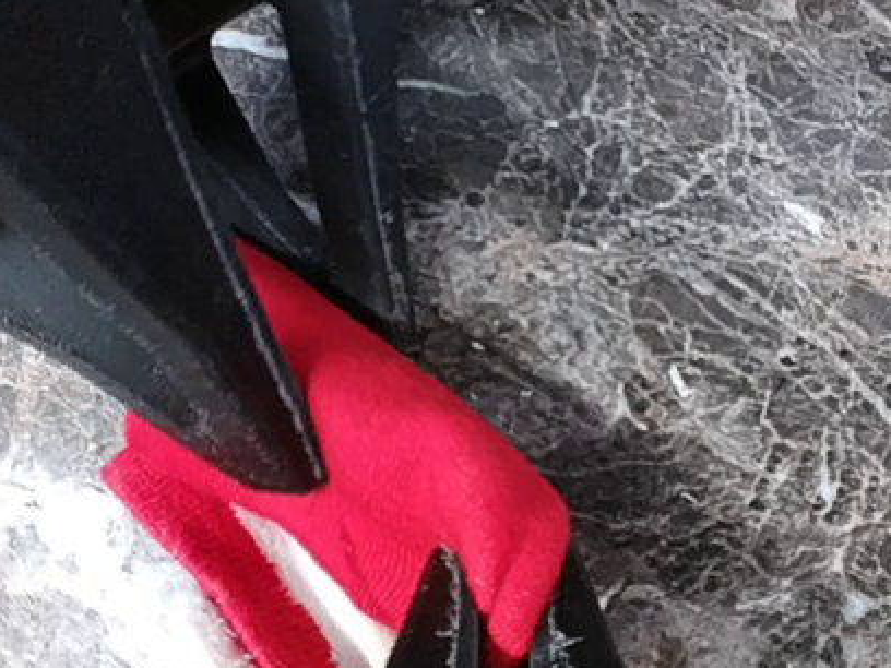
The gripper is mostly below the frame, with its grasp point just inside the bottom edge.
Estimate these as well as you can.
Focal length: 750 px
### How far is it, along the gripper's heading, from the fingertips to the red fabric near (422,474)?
Approx. 0.8 centimeters.

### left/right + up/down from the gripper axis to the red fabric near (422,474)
Left by 1.0 centimeters, up by 2.3 centimeters.

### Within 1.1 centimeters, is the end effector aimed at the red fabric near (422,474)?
No.

